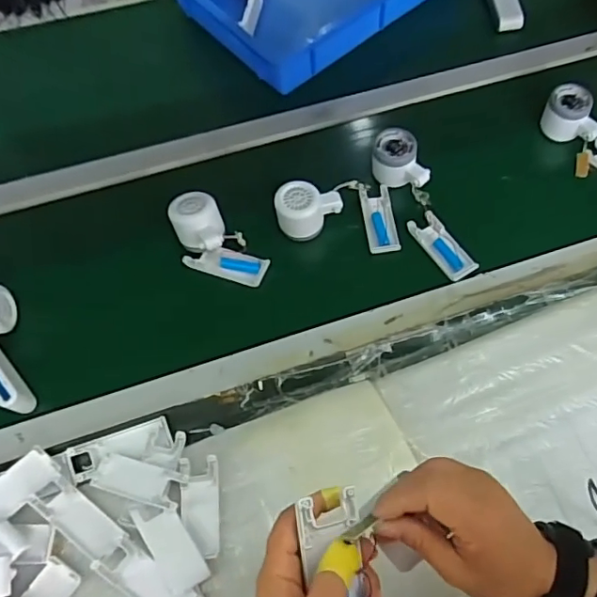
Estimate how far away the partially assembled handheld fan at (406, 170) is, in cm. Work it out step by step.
Endpoints: (381, 130), (456, 282)
True size ≈ 21.9 cm
Size in the image = sqrt((456 - 381)^2 + (282 - 130)^2) = 169 px
Focal length ≈ 520 px
Distance from the camera = focal length * true size / size in the image = 520 * 21.9 / 169 = 67.4 cm
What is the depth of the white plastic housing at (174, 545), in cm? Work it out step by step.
Endpoints: (139, 508), (186, 590)
True size ≈ 9.7 cm
Size in the image = sqrt((186 - 139)^2 + (590 - 508)^2) = 95 px
Distance from the camera = focal length * true size / size in the image = 520 * 9.7 / 95 = 53.1 cm
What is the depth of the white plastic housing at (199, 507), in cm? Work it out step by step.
Endpoints: (208, 455), (211, 559)
True size ≈ 11.2 cm
Size in the image = sqrt((211 - 208)^2 + (559 - 455)^2) = 104 px
Distance from the camera = focal length * true size / size in the image = 520 * 11.2 / 104 = 56.0 cm
